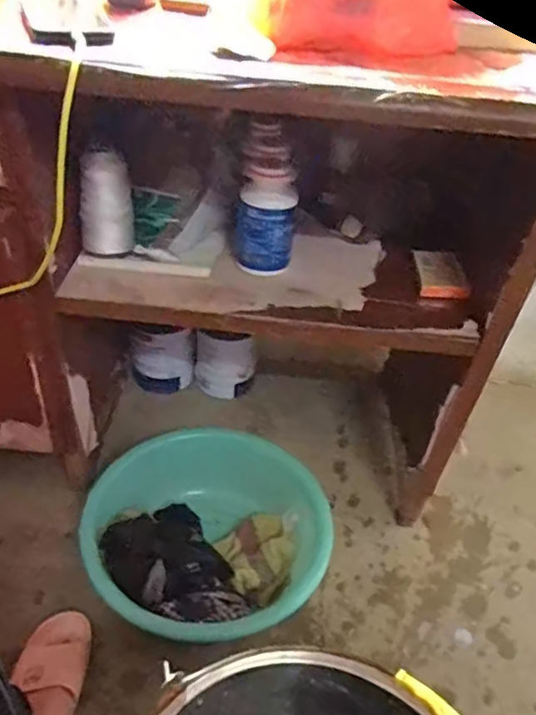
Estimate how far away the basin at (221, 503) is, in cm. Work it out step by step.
Edges: (78, 536), (333, 536)
True size ≈ 37.6 cm
Size in pixels = 333 − 78 = 255 px
Focal length ≈ 580 px
Depth = focal length × true size / size in pixels = 580 × 37.6 / 255 = 85.5 cm
